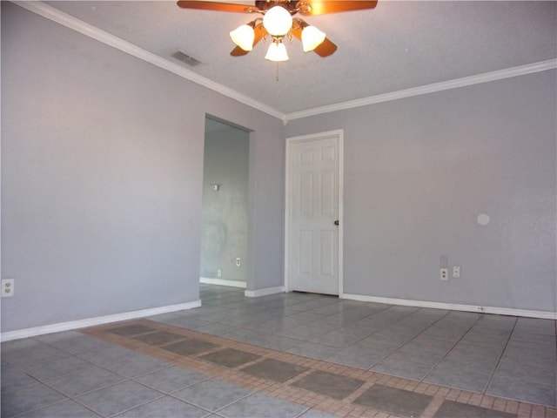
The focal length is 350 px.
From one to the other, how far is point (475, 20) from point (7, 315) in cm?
419

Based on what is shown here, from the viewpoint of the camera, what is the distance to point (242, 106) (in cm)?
461

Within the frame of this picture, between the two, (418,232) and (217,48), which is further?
(418,232)

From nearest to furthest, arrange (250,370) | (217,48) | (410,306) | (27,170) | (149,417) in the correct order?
(149,417), (250,370), (27,170), (217,48), (410,306)

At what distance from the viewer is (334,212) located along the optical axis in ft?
15.9

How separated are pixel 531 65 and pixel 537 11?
1.06 m

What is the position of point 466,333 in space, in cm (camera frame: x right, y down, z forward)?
(158, 104, 297)

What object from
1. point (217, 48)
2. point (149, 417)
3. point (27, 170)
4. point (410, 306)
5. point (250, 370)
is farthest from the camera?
point (410, 306)

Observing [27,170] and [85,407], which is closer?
[85,407]

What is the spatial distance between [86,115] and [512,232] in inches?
167

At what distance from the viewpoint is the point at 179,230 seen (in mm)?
3748

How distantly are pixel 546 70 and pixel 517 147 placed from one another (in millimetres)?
797

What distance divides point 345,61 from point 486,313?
2995 mm

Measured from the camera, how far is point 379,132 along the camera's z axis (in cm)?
453

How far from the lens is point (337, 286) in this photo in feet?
15.6

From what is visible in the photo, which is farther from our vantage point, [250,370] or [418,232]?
[418,232]

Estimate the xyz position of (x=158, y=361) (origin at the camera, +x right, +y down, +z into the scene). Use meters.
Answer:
(-0.74, 0.95, 2.20)

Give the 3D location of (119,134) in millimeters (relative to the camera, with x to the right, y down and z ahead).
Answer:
(-1457, -682, 3250)

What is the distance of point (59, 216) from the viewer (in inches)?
111

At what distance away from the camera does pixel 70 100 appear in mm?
2922

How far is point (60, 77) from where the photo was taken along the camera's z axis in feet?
9.43

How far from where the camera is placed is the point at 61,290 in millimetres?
2803

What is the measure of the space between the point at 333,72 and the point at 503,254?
2.62 meters
